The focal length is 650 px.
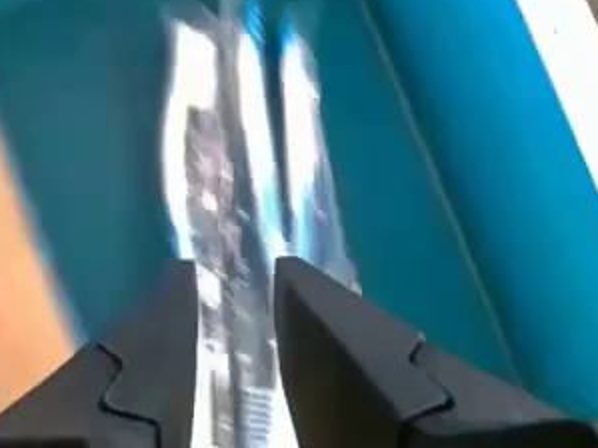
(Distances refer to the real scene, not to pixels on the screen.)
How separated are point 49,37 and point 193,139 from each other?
0.066 m

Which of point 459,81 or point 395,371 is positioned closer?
point 395,371

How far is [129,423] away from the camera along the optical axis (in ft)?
0.185

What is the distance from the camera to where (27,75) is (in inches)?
8.69

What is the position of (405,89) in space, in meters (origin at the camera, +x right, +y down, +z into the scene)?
(0.044, -0.059, 0.290)

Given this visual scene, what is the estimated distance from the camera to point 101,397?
6.1cm

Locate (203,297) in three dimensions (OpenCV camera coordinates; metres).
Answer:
(-0.035, 0.026, 0.232)

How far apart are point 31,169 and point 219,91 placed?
76 mm

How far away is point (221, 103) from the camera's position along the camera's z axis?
0.795 feet

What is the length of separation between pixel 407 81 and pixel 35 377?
0.193m

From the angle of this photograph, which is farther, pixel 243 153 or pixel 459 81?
pixel 459 81

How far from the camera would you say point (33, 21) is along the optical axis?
0.734 ft

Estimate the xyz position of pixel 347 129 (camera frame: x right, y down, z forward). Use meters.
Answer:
(0.019, -0.040, 0.276)

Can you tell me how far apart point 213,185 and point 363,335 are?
6.57 inches

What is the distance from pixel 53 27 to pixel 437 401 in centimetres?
21.2

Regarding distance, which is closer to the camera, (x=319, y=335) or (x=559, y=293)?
(x=319, y=335)

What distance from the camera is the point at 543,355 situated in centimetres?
29.2

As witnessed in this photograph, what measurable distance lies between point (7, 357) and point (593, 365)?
217mm

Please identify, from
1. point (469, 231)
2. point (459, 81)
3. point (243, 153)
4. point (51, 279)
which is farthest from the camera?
point (469, 231)

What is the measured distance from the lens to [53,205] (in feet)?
0.723

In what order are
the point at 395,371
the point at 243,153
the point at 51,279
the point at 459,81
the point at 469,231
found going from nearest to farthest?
1. the point at 395,371
2. the point at 51,279
3. the point at 243,153
4. the point at 459,81
5. the point at 469,231

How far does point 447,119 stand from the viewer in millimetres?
285

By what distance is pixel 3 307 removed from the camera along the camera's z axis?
8.27 inches
